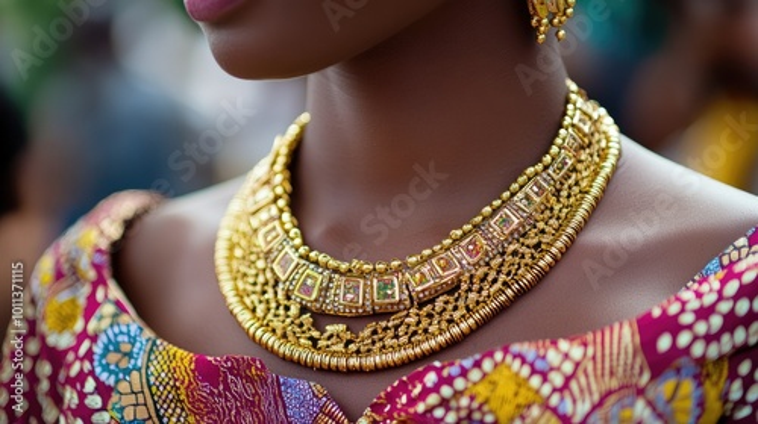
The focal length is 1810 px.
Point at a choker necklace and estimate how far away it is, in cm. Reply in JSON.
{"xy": [419, 279], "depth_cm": 81.0}
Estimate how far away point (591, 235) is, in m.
0.807
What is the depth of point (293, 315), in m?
0.829
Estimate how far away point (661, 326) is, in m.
0.735
